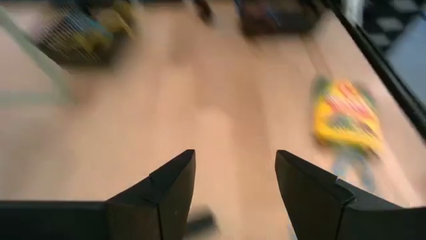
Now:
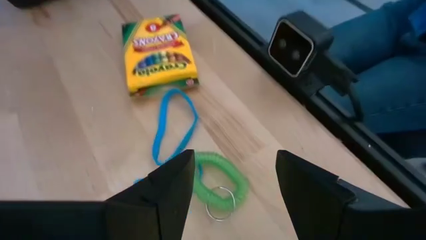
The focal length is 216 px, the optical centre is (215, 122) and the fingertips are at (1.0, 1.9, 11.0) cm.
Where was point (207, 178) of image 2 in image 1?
out of view
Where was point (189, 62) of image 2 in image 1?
[375, 136]
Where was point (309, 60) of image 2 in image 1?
out of view
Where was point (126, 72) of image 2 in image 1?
[316, 119]
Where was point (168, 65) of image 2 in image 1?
[355, 130]
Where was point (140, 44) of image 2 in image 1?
[332, 101]
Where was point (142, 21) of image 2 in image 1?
[335, 81]
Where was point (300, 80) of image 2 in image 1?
out of view
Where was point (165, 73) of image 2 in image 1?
[350, 134]
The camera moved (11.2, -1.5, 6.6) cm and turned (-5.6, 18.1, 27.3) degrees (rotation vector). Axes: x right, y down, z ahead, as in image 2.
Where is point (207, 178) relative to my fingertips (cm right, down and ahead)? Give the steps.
Same point in image 1: out of view, so can't triangulate
Estimated depth ≈ 17.7 cm
Right of the camera = (x − centre x) × depth / focal length = (207 − 215) × 17.7 / 216 = -0.7 cm
Down from the camera = (y − centre y) × depth / focal length = (178 − 122) × 17.7 / 216 = 4.6 cm
From the fingertips = (right, down, depth) − fingertips = (-0.7, 4.6, 17.7) − (1.0, 1.9, 11.0) = (-1.7, 2.7, 6.7) cm
Between the fingers? no
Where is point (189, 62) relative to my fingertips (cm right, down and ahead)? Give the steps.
Same point in image 1: (375, 136)
Lens distortion: small
Without the rotation = (375, 136) rotated by (5.6, -18.1, -27.3) degrees = (276, 65)
Parallax in x = 276 − 189 = 87 px
Pixels from centre = 276 − 215 = 61 px
Depth = (focal length × move right − pixels from centre × move ahead) / parallax = (216 × 11.2 − 61 × 6.6) / 87 = (2419.2 − 402.6) / 87 = 2016.6 / 87 = 23.2 cm
Right of the camera = (x − centre x) × depth / focal length = (189 − 215) × 23.2 / 216 = -2.8 cm
Down from the camera = (y − centre y) × depth / focal length = (62 − 122) × 23.2 / 216 = -6.4 cm
From the fingertips = (right, down, depth) − fingertips = (-2.8, -6.4, 23.2) − (1.0, 1.9, 11.0) = (-3.8, -8.3, 12.2) cm
Between the fingers? no
